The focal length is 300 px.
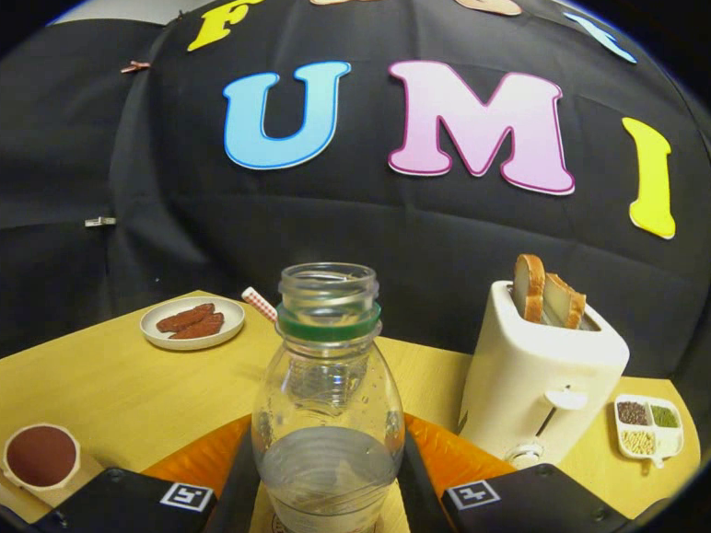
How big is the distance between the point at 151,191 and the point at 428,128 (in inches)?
31.92

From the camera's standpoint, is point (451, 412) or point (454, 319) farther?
point (454, 319)

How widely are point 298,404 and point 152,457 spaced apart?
0.251 metres

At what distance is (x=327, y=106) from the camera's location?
537mm

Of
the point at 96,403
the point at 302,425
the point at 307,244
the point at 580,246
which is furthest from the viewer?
the point at 307,244

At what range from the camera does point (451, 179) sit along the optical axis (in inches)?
19.51

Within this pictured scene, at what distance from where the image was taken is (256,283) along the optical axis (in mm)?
687

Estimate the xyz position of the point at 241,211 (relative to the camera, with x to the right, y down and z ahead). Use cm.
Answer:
(-26.0, -15.2, 65.6)

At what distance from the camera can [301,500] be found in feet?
0.258

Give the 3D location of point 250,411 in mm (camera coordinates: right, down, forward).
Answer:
(-118, 185, 288)

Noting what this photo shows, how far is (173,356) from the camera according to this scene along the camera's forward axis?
0.395 metres

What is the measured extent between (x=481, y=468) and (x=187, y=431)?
0.297 metres

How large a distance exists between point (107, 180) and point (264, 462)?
1.131 meters

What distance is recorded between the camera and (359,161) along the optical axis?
542 mm

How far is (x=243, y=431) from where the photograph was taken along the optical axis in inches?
4.16

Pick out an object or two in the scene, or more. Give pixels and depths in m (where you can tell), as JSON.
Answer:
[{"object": "small divided dish", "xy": [646, 426]}, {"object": "white plate", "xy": [192, 324], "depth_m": 0.483}, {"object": "orange mat", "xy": [454, 456], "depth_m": 0.088}, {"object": "white toaster", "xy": [537, 377], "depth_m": 0.173}, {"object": "cup", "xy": [41, 456]}, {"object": "table", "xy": [132, 395], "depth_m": 0.276}]

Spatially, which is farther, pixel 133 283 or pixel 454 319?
pixel 133 283

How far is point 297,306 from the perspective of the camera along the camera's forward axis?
0.290 feet
